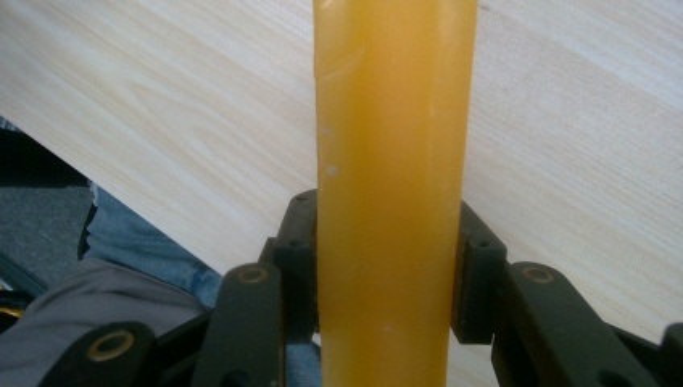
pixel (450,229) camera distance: 76 millimeters.
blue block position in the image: Can't see any blue block.
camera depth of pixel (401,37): 64 millimeters.
